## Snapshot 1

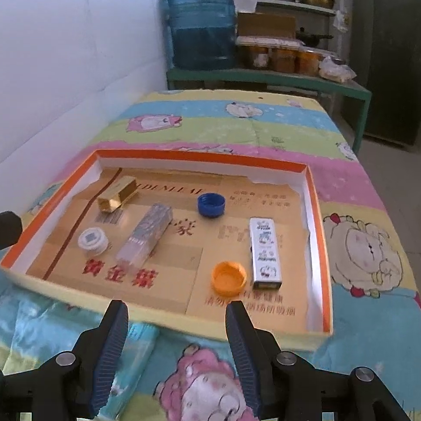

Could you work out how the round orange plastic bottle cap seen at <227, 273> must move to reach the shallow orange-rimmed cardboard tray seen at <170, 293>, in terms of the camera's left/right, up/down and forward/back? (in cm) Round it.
5 centimeters to the left, then 2 centimeters down, then 0 centimeters back.
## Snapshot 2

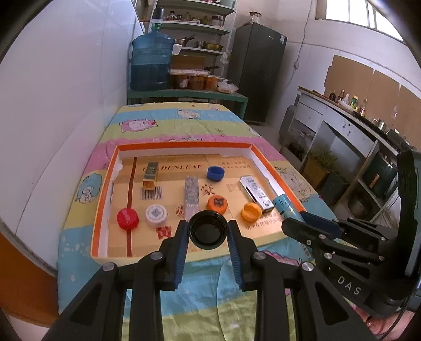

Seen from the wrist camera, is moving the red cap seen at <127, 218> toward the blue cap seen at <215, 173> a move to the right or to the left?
Right.
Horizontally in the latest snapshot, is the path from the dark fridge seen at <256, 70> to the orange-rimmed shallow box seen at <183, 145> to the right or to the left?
Left.
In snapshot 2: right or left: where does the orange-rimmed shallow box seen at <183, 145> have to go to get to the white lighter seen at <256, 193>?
Right.
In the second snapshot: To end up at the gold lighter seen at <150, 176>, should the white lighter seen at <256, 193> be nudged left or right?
Left.
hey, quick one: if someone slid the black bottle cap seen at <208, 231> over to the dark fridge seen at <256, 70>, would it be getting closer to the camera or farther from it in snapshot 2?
Farther.
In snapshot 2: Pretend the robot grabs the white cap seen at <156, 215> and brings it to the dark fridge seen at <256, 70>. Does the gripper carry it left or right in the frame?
Right.
